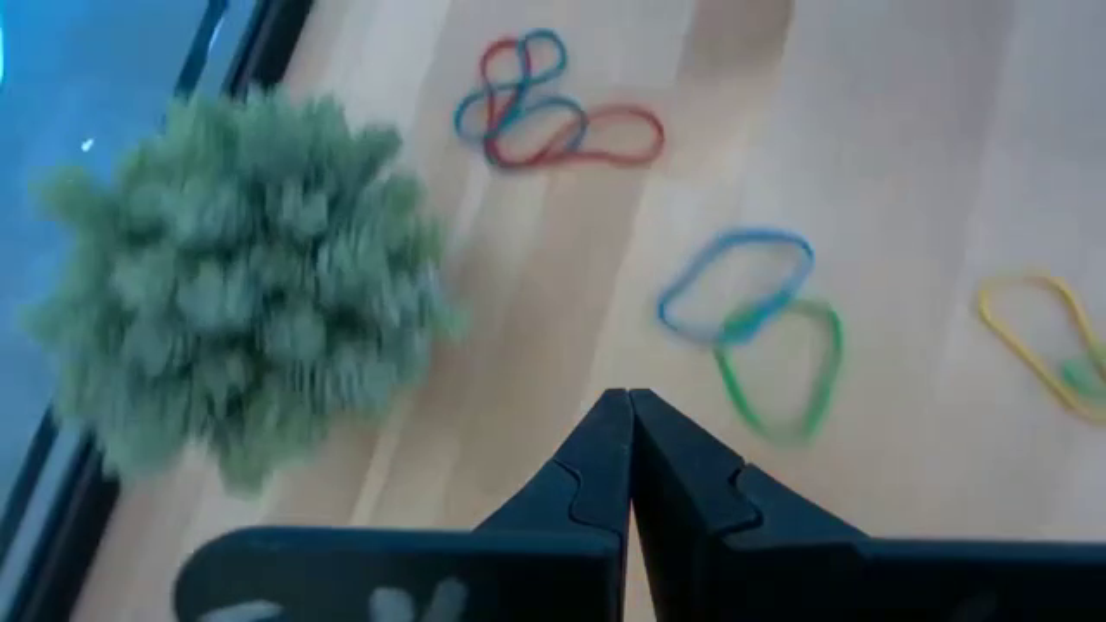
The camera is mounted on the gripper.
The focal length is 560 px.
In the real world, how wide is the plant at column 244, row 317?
around 14.0cm
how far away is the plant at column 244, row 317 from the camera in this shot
around 16.7cm
